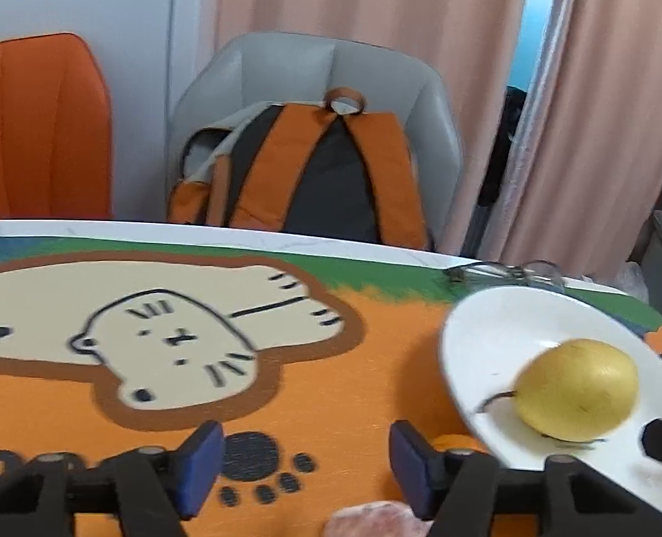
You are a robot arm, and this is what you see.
Question: What's the distance from my viewpoint to the pinkish fruit near 375,529, in inches?
Answer: About 7.1 in

Question: Estimate, in the real 3D scene, the distance from the spot at pixel 260,441 to the pinkish fruit near 375,529. (in inches)
Answer: About 3.1 in

Question: Which is farther out, the backpack near 312,174 or the pear near 577,389?
Answer: The backpack

Question: How far is the spot at pixel 297,241 from me, looking through this camera, in inches?
Answer: About 16.5 in

Question: I need the depth offset of the orange chair near 2,130 relative to the orange cat mat near 64,416, please. (in inches)
Answer: About 19.8 in

Question: depth from camera for the spot at pixel 260,441
(in inches)
Answer: About 9.0 in

Question: Estimate how far from the lens the spot at pixel 276,429 is. (in inches)
Answer: About 9.4 in

Question: Which is nearer in depth, the spot at pixel 259,34 or the spot at pixel 391,4?
Answer: The spot at pixel 259,34

